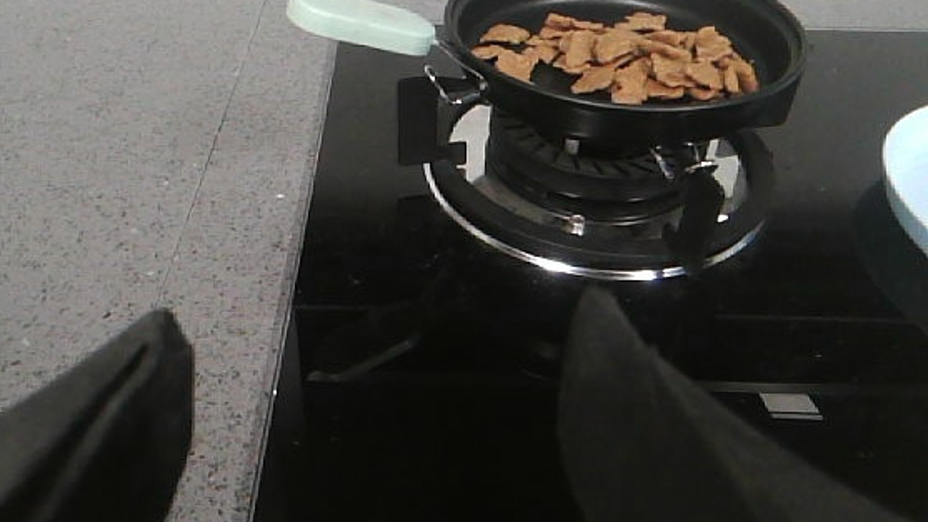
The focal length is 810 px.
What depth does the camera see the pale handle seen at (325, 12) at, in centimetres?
~32.7 cm.

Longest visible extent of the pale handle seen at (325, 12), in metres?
~0.062 m.

